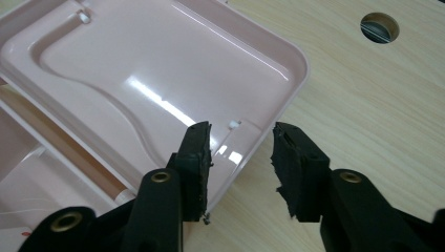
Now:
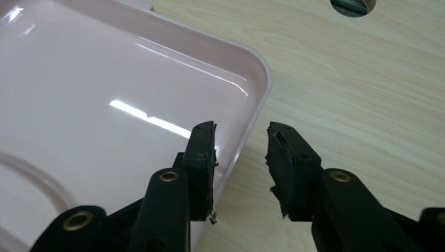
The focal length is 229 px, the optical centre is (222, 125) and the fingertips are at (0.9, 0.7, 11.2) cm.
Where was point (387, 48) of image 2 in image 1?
[401, 74]
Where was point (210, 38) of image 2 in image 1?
[266, 32]
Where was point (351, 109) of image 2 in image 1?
[361, 118]
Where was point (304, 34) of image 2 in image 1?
[333, 48]
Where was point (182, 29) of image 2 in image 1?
[245, 22]
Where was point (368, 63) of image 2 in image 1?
[383, 83]
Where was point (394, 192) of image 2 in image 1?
[393, 197]
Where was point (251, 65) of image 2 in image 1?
[294, 59]
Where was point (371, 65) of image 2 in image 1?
[384, 85]
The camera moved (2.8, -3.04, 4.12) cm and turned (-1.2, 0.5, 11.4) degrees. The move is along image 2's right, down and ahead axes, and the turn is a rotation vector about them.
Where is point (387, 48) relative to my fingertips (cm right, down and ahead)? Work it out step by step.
In image 1: (401, 74)
Lens distortion: small
Without the rotation = (401, 74) rotated by (1.2, -0.5, -11.4) degrees = (385, 35)
Shift in y = 35 − 48 = -13 px
Pixels from centre = 35 − 125 = -90 px
Depth = (focal length × move down − pixels from centre × move ahead) / shift = (229 × (-3.04) − (-90) × 4.12) / (-13) = (-696.16 − (-370.8)) / (-13) = -325.36 / (-13) = 25.0 cm
Right of the camera ≈ 18.3 cm
Down from the camera ≈ -8.5 cm
From the fingertips = (right, down, depth) − fingertips = (18.3, -8.5, 25.0) − (0.9, 0.7, 11.2) = (17.4, -9.2, 13.8) cm
Between the fingers? no
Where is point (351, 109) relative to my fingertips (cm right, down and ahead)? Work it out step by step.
In image 1: (361, 118)
Lens distortion: small
Without the rotation = (361, 118) rotated by (1.2, -0.5, -11.4) degrees = (354, 86)
Shift in y = 86 − 109 = -23 px
Pixels from centre = 86 − 125 = -39 px
Depth = (focal length × move down − pixels from centre × move ahead) / shift = (229 × (-3.04) − (-39) × 4.12) / (-23) = (-696.16 − (-160.68)) / (-23) = -535.48 / (-23) = 23.3 cm
Right of the camera = (x − centre x) × depth / focal length = (351 − 222) × 23.3 / 229 = 13.1 cm
Down from the camera = (y − centre y) × depth / focal length = (109 − 125) × 23.3 / 229 = -1.6 cm
From the fingertips = (right, down, depth) − fingertips = (13.1, -1.6, 23.3) − (0.9, 0.7, 11.2) = (12.2, -2.3, 12.1) cm
Between the fingers? no
